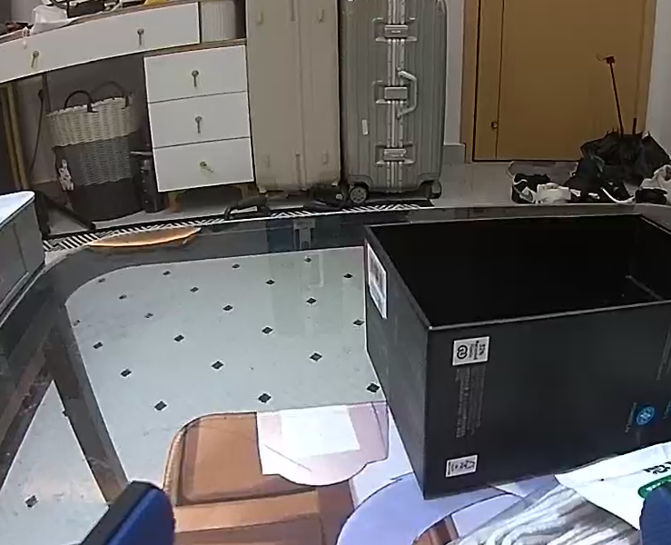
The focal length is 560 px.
pixel column 451, row 205 / the black box near column 572, row 356 distance - 1.71 metres.
pixel column 571, row 77 minus pixel column 197, row 129 depth - 0.44 metres.
sensor-to-black box near column 572, row 356 distance - 0.19 metres.
pixel column 451, row 205 camera distance - 1.85 metres.
distance from pixel column 524, row 238 to pixel column 571, row 77 - 2.32 metres.
pixel column 309, row 94 to pixel column 640, row 181 dist - 1.33 metres.
lens-to-pixel column 292, row 440 distance - 0.24 metres.
pixel column 640, row 181/pixel column 524, row 238 closer to camera - Pixel column 524, row 238.
